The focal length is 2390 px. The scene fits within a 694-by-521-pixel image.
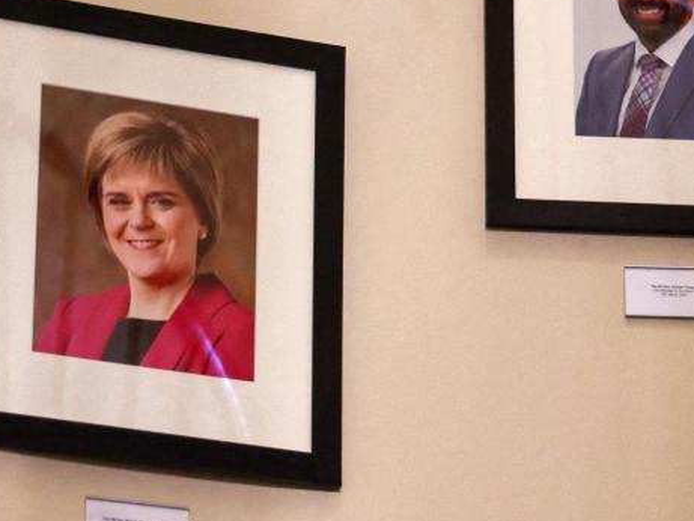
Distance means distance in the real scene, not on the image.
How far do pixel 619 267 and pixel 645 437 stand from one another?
0.37 m

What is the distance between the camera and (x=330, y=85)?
16.7ft

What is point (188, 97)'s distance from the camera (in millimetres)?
5008

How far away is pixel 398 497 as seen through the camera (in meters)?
4.84

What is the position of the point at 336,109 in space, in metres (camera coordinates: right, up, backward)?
(-0.02, 0.32, -5.07)

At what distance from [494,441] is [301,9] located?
102 centimetres

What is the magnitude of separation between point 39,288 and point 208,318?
354 mm

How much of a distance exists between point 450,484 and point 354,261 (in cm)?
51

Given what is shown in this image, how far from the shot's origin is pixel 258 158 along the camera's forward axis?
5008 millimetres

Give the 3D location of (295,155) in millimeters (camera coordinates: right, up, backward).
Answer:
(-108, 219, -5028)

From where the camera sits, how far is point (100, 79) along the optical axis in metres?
4.95

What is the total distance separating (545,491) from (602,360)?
311 millimetres

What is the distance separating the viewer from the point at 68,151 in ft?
16.0

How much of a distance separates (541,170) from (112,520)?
1196 mm

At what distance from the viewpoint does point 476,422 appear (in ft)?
16.2

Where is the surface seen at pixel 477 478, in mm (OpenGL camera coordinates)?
(267, -444, -4891)

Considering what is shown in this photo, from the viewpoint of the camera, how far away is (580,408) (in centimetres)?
497

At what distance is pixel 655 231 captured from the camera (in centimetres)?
508
